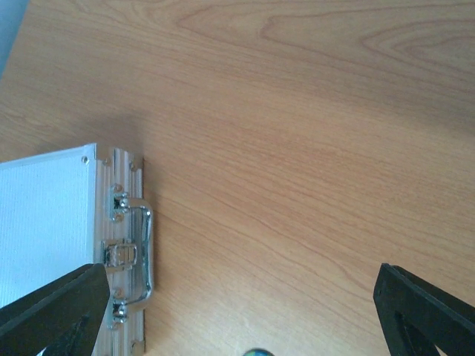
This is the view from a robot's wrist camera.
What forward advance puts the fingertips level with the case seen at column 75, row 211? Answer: 0.147 metres
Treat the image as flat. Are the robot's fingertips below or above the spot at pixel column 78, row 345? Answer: above
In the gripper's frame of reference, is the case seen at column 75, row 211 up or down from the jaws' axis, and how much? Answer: down by 0.068 metres
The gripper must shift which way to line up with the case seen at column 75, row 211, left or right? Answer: left
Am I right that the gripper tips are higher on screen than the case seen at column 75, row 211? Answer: no
